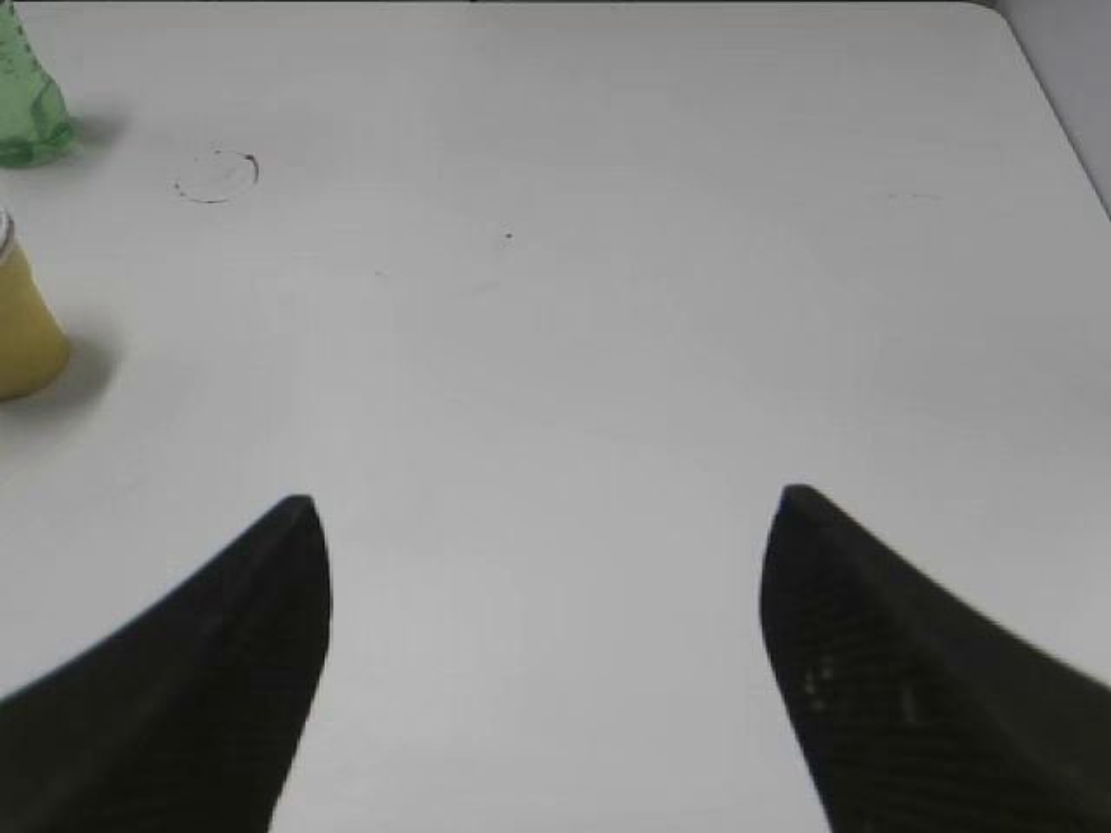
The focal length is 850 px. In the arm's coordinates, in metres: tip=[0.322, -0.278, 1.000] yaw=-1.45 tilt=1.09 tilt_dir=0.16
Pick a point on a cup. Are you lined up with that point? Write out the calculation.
Cup: at (21, 339)
Spot straight below the gripper: below the image
Error right in the image ≈ -0.258 m
Error up in the image ≈ 0.218 m
Image right, in the arm's axes = (cos(yaw), sin(yaw)) = (cos(-1.45), sin(-1.45)) = (0.121, -0.993)
Image up, in the arm's axes = (-sin(yaw), cos(yaw)) = (0.993, 0.121)
Move = error right × image right + error up × image up = -0.258 × (0.121, -0.993) + 0.218 × (0.993, 0.121) = (0.185, 0.283) m
Goal = tip + move = (0.322, -0.278) + (0.185, 0.283) = (0.507, 0.005) m
Length of the move = √(0.185² + 0.283²) = 0.338 m
Lined up (within 0.02 m)? 0.338 ≥ 0.02, so no
